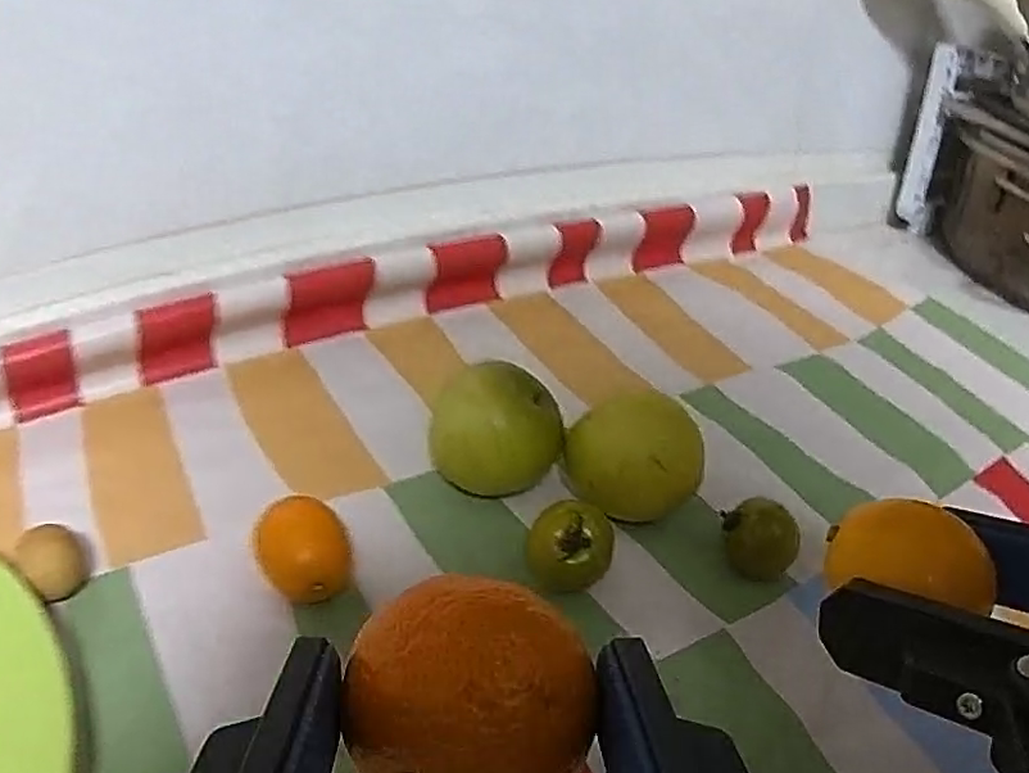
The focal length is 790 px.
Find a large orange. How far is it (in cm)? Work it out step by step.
Location: (472, 688)
Edge pixels: (345, 684), (594, 720)
Span in pixels = sqrt((594 - 345)^2 + (720 - 684)^2) = 252 px
Actual span ≈ 3.8 cm
Distance = focal length * actual span / span in pixels = 790 * 3.8 / 252 = 11.9 cm
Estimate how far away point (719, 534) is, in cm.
28.9
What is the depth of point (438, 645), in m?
0.112
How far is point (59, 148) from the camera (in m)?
0.286
